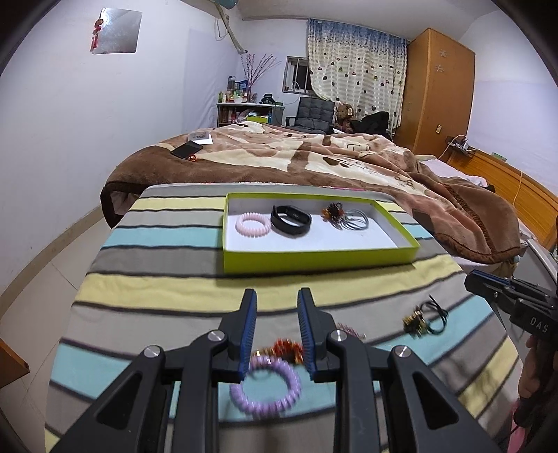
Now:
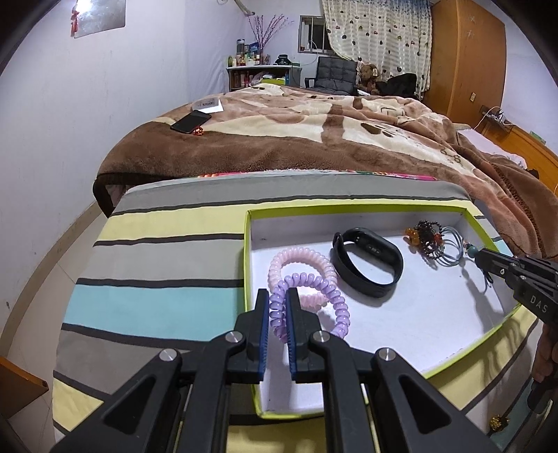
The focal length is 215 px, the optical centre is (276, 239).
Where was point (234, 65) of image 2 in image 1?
[223, 101]
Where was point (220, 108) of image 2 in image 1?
[210, 141]
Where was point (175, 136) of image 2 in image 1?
[174, 160]
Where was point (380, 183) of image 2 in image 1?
[314, 190]
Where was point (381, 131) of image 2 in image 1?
[339, 163]
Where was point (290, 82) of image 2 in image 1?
[272, 120]
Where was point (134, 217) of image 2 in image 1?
[156, 200]
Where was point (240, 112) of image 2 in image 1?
[226, 145]
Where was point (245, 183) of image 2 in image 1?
[227, 187]
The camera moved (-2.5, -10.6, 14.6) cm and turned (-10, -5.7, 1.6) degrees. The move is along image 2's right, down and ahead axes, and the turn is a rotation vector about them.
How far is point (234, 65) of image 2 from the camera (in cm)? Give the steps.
Same point in image 1: (223, 101)
Lens distortion: too large to triangulate
Estimated depth ≈ 177.8 cm
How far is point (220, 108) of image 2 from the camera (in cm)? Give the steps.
Same point in image 1: (210, 141)
Lens distortion: too large to triangulate
Estimated depth ≈ 69.7 cm
